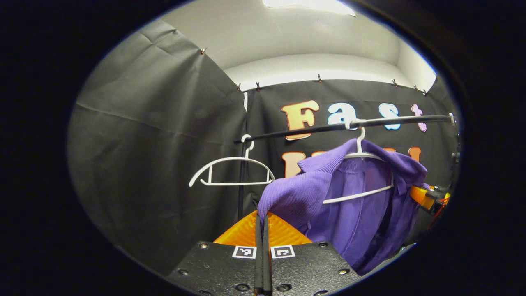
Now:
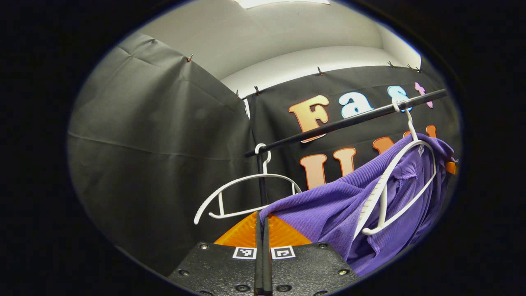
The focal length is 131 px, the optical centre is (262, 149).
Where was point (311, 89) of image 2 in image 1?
[306, 94]
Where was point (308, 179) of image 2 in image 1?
[286, 172]
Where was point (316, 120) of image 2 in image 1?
[303, 122]
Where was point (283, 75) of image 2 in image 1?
[287, 74]
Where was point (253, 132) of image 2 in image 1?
[247, 123]
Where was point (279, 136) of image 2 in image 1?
[268, 130]
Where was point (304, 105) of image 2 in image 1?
[296, 107]
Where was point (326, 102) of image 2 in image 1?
[316, 107]
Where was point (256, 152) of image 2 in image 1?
[242, 140]
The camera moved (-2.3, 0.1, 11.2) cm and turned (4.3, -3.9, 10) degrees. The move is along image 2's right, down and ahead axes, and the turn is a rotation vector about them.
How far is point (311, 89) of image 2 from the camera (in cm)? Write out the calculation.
In image 1: (306, 94)
Lens distortion: too large to triangulate
Depth: about 76.6 cm
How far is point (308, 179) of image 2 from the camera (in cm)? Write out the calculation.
In image 1: (286, 172)
Lens distortion: too large to triangulate
Depth: about 72.3 cm
